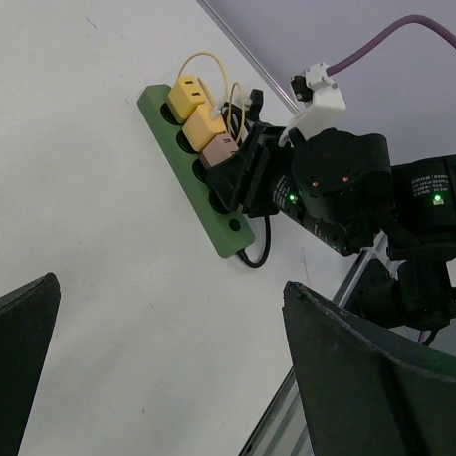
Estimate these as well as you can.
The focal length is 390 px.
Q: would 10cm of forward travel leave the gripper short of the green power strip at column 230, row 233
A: yep
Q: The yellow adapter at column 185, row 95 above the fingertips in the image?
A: yep
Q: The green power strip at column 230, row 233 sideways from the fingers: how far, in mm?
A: right: 59mm
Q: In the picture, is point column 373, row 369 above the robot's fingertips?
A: nope
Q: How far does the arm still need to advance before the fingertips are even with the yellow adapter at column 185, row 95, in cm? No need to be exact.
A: 36cm
